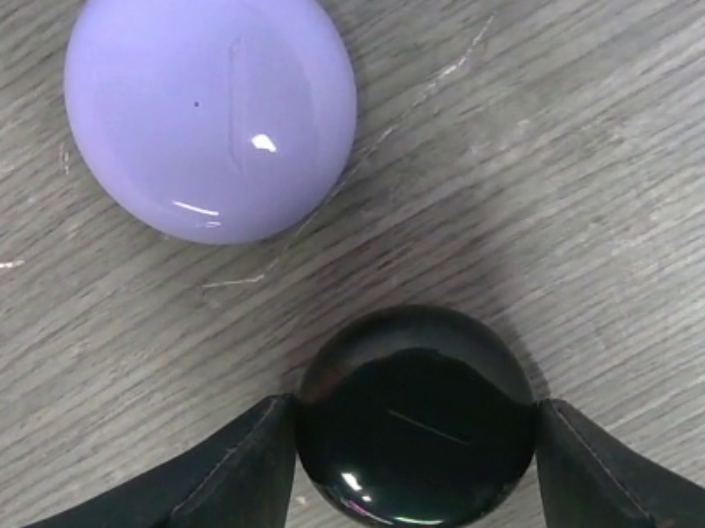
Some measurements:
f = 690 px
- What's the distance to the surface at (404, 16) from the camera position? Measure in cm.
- That's 13.3 centimetres.
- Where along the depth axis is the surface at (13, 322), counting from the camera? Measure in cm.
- About 15.3 centimetres from the camera.
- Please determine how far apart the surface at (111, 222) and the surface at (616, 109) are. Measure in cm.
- 10.4 centimetres or so.
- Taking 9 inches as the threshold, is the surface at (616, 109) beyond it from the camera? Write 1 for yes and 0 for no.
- 0
